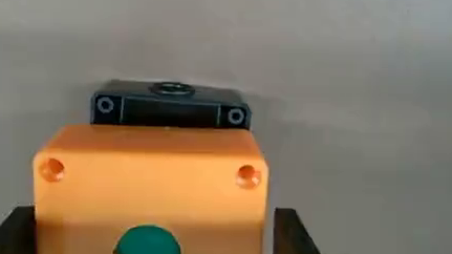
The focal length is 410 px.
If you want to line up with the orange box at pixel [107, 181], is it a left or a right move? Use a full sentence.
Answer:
Relative to the end effector, the orange box at pixel [107, 181] falls on the left.
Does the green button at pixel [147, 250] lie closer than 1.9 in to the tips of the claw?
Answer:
yes
